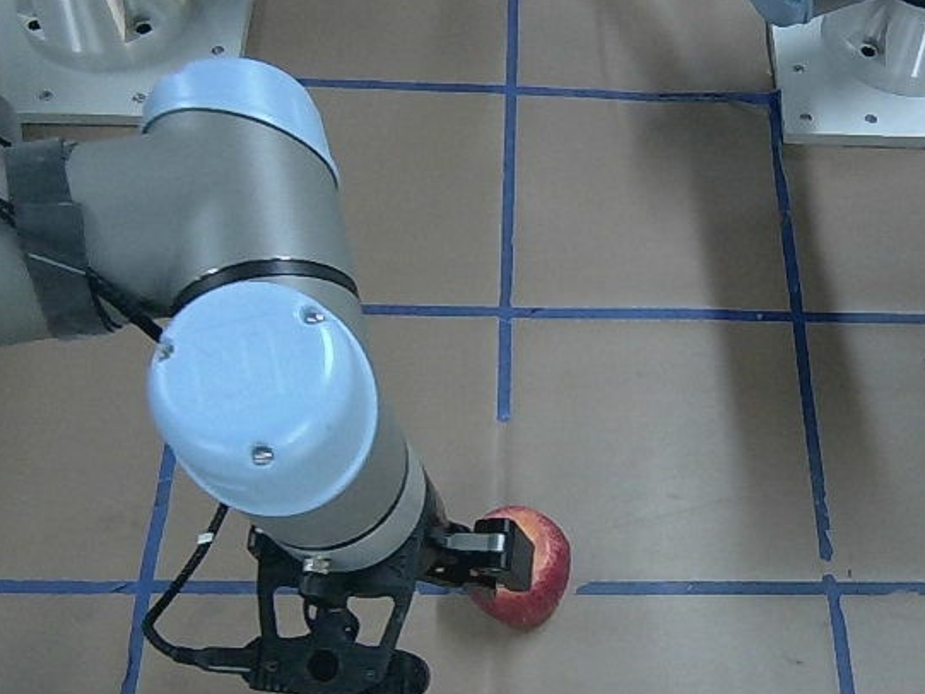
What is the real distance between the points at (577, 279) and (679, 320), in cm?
9.2
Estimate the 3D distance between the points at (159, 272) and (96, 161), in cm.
5.0
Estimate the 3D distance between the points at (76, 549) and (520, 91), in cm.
55.1
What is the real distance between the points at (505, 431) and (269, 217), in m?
0.459
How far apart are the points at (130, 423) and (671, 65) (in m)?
0.573
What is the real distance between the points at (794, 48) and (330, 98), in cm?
43.0
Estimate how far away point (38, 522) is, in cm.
86.3
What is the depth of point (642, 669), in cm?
82.7
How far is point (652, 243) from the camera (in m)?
1.013
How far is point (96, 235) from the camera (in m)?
0.461
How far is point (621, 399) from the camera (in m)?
0.939
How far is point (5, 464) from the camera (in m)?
0.882
